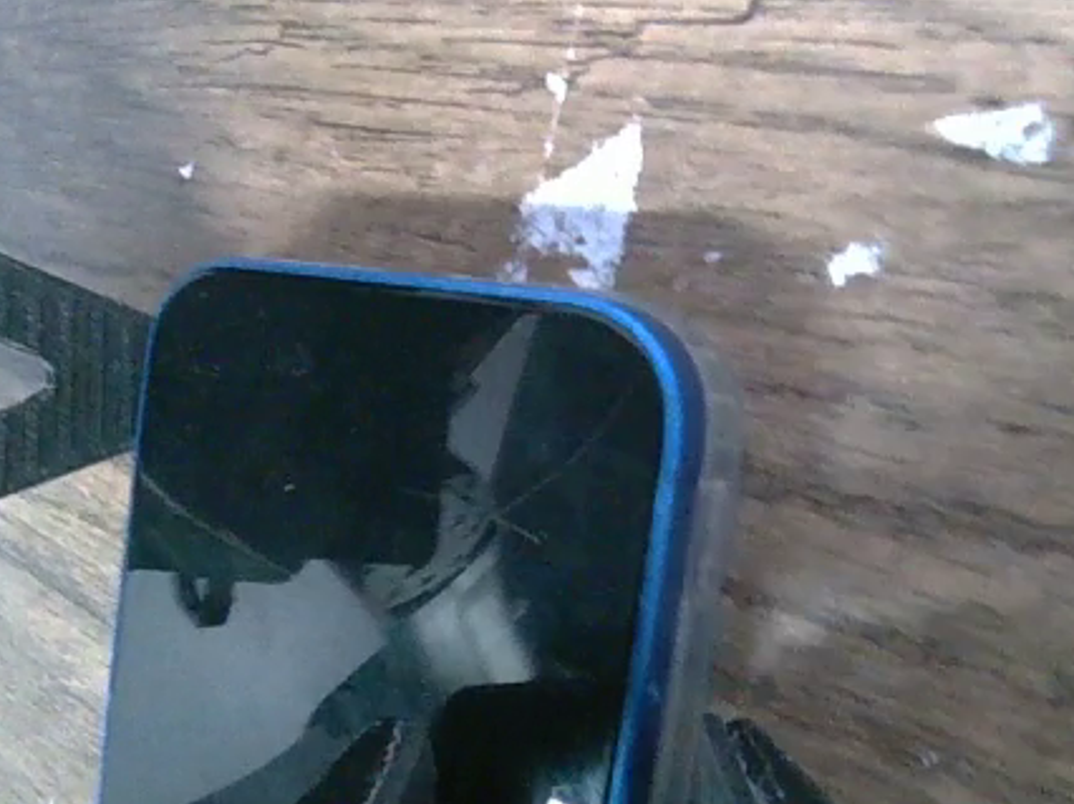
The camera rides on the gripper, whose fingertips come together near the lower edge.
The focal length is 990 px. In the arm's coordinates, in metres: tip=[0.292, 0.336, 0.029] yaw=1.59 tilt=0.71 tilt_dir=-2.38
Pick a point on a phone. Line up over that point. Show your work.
Phone: pixel (432, 500)
Going straight down, the gripper lands at: (563, 778)
Error right in the picture ≈ -0.010 m
Error up in the picture ≈ 0.026 m
Picture right, in the arm's axes = (cos(yaw), sin(yaw)) = (cos(1.59), sin(1.59)) = (-0.019, 1.000)
Picture up, in the arm's axes = (-sin(yaw), cos(yaw)) = (-1.000, -0.019)
Move = error right · picture right + error up · picture up = -0.010 · (-0.019, 1.000) + 0.026 · (-1.000, -0.019) = (-0.026, -0.010) m
Target = tip + move = (0.292, 0.336) + (-0.026, -0.010) = (0.266, 0.326) m
Distance to move = √((-0.026)² + (-0.010)²) = 0.028 m
Lined up before the move (within 0.02 m)? 0.028 ≥ 0.02, so no
